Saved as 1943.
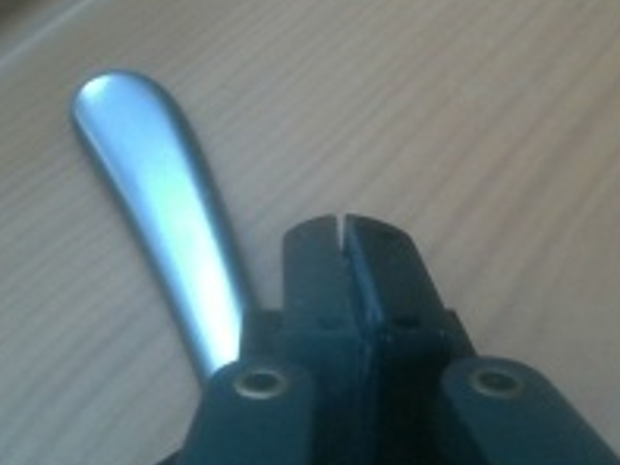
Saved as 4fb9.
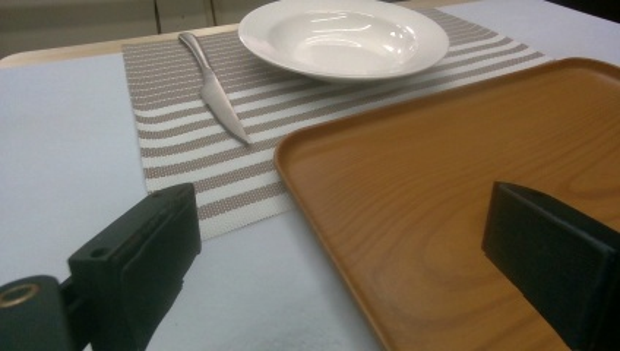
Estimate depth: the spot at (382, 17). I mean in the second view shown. 370 mm
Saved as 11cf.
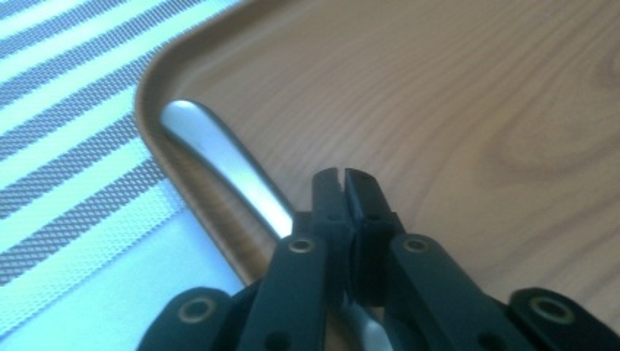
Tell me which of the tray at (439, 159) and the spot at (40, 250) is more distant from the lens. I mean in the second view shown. the tray at (439, 159)
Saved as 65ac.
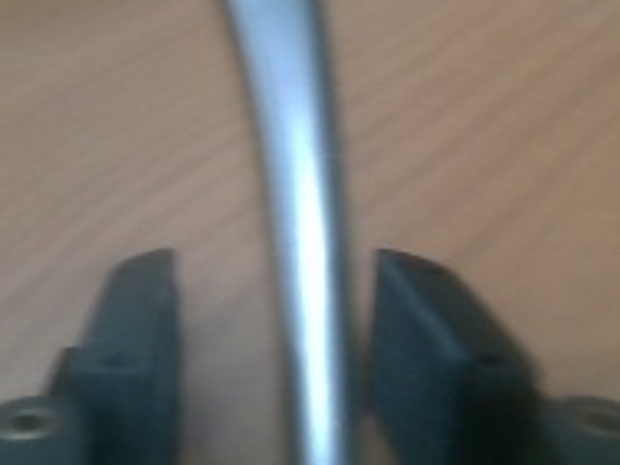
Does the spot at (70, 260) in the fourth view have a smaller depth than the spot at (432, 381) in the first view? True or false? false
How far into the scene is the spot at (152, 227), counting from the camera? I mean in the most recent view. 119 mm
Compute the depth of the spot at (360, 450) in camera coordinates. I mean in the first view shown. 79 mm
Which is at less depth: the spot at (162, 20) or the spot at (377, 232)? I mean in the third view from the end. the spot at (377, 232)
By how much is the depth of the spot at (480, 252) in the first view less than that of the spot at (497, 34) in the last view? 26 mm
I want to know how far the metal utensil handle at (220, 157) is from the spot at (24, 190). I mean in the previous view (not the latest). 75 mm
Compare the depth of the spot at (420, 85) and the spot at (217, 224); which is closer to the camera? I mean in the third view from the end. the spot at (217, 224)
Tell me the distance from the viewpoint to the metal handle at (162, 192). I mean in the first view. 116 mm
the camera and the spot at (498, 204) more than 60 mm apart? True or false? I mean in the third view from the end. true
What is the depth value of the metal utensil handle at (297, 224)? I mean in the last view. 123 mm
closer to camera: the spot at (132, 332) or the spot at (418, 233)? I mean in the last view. the spot at (132, 332)
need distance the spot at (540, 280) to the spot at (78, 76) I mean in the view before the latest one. 200 mm
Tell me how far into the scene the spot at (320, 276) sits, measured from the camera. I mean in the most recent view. 117 mm
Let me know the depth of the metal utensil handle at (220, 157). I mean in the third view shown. 118 mm
